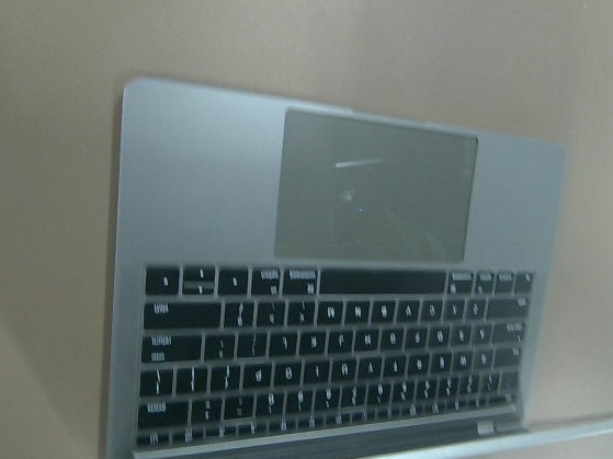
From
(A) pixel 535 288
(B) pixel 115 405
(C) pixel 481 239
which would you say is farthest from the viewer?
(A) pixel 535 288

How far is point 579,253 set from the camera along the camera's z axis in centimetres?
40.3

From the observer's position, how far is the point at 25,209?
0.815ft

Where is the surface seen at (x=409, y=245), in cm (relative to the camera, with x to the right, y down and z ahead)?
(6.6, 1.1, 32.8)

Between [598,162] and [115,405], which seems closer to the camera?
[115,405]

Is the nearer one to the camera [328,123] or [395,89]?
[328,123]

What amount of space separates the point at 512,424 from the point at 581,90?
0.848 feet

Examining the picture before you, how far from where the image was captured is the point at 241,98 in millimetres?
275

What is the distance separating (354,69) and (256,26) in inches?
2.51

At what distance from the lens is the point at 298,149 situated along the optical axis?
291 mm

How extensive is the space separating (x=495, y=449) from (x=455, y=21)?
315mm

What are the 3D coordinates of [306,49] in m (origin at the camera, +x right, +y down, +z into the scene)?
(0.000, -0.103, 0.293)

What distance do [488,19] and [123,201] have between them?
260 mm

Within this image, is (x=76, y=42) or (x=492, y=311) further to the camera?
(x=492, y=311)

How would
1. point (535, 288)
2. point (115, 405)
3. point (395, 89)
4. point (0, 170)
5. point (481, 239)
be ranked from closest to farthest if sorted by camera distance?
point (0, 170) < point (115, 405) < point (395, 89) < point (481, 239) < point (535, 288)

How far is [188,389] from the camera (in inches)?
11.17

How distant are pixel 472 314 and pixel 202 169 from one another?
212 millimetres

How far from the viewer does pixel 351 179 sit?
0.306m

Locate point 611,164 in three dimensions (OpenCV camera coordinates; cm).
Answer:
(24.2, -5.1, 40.3)

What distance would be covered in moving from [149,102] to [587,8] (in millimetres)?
321

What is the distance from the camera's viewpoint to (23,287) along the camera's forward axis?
25.2cm

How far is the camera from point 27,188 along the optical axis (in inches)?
9.74

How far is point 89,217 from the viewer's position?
26.0 cm
